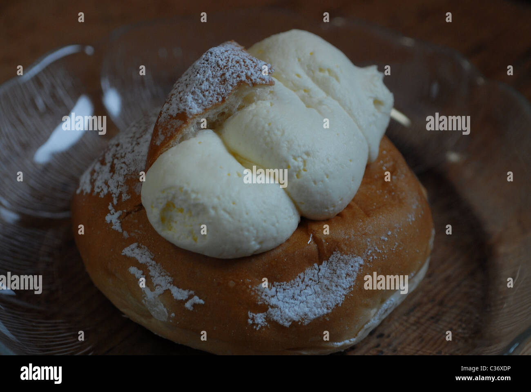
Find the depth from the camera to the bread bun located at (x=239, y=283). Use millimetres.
209 millimetres
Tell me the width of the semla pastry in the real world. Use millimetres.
92 millimetres
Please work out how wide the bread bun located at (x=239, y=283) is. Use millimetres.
99 millimetres
